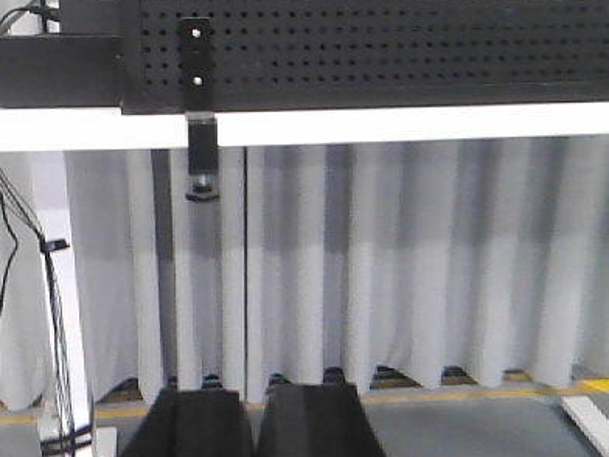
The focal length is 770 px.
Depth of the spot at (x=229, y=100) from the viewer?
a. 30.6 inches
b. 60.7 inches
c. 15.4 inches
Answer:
a
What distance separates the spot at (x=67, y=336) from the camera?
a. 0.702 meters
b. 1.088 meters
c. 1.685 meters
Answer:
b
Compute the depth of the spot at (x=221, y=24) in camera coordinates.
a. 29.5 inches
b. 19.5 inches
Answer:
a
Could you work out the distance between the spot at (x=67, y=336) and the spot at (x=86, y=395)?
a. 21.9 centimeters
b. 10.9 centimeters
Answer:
b
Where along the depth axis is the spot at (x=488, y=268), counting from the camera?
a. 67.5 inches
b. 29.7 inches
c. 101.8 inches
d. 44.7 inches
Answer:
a
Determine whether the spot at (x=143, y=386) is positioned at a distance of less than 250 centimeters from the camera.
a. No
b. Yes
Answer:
b
